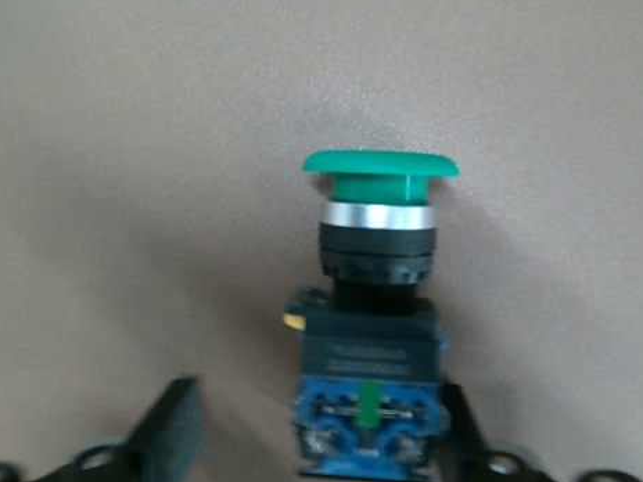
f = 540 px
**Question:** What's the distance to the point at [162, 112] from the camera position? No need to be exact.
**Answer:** 154 millimeters

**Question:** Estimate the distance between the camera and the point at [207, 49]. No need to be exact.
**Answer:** 152 millimeters

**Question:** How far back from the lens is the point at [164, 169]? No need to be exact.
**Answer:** 155 millimeters

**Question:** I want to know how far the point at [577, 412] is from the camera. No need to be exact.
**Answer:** 146 millimeters

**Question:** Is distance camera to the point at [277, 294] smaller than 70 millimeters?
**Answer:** no

